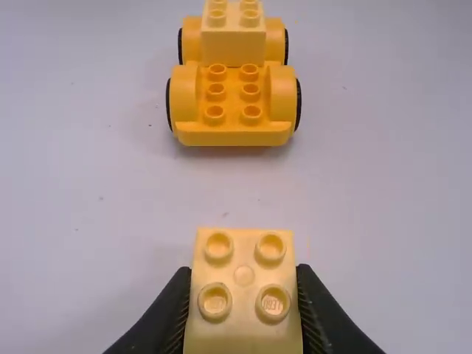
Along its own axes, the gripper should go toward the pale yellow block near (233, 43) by 0.00 meters left and 0.07 meters up.
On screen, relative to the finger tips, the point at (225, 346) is lower.
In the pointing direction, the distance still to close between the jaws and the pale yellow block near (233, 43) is 0.09 meters.
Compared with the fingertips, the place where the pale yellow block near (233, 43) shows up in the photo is higher.
